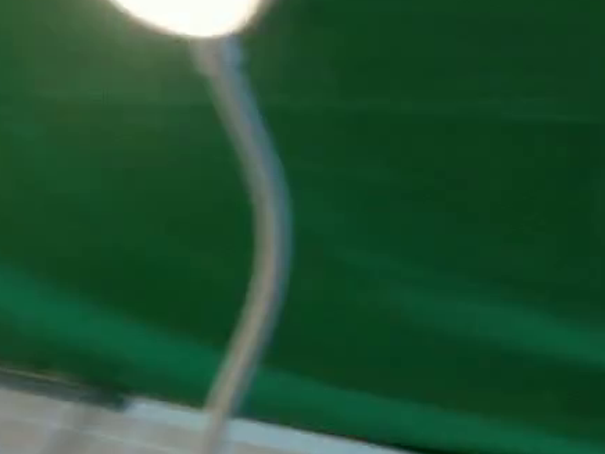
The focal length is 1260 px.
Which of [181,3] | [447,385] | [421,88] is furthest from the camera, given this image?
[447,385]

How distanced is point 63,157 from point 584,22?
0.882 feet

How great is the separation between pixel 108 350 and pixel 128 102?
0.144 meters

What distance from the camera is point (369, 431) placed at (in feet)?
2.281

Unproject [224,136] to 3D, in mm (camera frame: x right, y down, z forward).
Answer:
(-40, -47, 656)

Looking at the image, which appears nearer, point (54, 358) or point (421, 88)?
point (421, 88)

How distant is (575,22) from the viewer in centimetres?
61.1

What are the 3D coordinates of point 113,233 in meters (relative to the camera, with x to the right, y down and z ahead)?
(-0.103, 0.004, 0.686)

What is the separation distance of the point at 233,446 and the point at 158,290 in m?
0.094

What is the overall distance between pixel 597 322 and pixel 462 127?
122mm

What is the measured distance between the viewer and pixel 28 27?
0.649 metres

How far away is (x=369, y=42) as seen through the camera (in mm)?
625

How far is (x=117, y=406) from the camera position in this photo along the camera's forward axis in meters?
0.698

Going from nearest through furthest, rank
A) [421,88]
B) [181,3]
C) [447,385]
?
[181,3], [421,88], [447,385]

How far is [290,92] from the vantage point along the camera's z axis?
0.639 meters

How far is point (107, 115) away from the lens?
2.167 feet

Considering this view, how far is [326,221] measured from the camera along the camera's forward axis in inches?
26.02

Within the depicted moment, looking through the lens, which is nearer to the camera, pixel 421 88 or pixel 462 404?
pixel 421 88

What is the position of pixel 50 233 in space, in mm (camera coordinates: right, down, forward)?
(-139, 4, 691)

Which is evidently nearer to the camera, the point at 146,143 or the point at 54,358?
the point at 146,143

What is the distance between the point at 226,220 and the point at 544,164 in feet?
0.526

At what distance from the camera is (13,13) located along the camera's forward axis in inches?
25.48

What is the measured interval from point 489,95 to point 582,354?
0.144 metres
